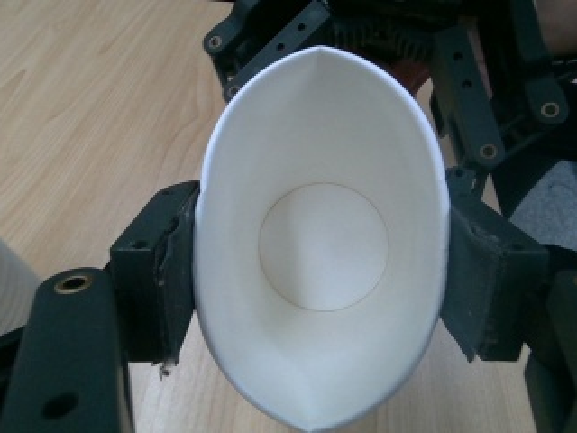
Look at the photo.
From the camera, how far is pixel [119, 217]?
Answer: 247 mm
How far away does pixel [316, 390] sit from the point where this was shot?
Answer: 89 mm
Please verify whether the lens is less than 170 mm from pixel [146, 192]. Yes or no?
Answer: no
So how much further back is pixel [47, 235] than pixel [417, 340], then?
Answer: 151 mm
